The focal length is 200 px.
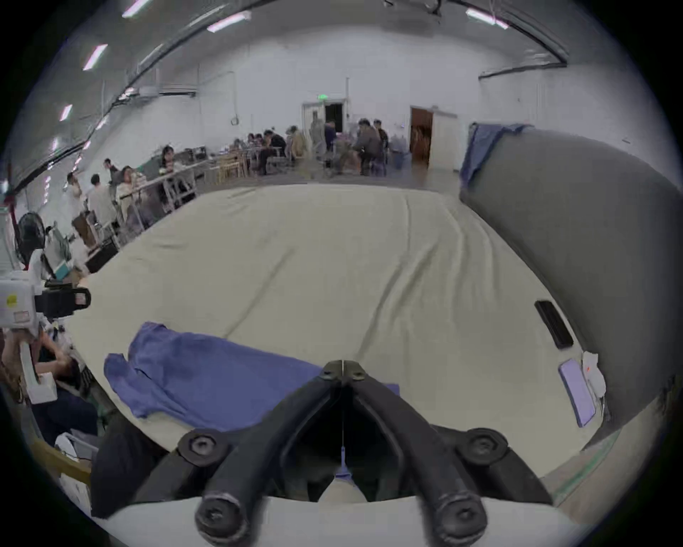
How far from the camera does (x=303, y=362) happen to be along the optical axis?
12.58 inches

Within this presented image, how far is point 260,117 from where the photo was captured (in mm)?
5441

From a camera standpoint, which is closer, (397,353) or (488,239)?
(397,353)

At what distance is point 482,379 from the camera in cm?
27.3

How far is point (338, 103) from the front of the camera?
5.057 meters

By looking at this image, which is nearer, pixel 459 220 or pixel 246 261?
pixel 246 261

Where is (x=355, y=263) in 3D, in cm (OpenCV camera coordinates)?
(3.7, -2.7, 55.0)

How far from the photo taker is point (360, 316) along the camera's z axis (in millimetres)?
404

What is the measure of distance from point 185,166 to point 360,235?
6.916 ft

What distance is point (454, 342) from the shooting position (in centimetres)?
34.2

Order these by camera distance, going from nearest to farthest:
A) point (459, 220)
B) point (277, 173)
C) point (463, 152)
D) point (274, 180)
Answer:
point (459, 220)
point (274, 180)
point (277, 173)
point (463, 152)

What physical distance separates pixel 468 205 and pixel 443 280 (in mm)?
836

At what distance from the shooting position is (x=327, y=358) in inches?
12.94

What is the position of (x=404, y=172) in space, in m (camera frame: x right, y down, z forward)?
(1.648, -2.636, 4.701)

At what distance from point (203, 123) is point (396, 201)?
931.4 cm

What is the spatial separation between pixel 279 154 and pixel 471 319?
16.791 ft

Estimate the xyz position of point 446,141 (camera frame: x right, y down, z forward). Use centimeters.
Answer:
(355.5, -444.8, 527.2)

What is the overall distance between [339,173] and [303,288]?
4.131 m

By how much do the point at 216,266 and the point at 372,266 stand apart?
466 millimetres

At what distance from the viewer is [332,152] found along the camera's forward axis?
3492mm

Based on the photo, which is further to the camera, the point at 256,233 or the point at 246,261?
the point at 256,233

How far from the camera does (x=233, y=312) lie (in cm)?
40.5

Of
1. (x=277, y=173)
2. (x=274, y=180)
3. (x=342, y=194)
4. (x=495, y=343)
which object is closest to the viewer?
(x=495, y=343)
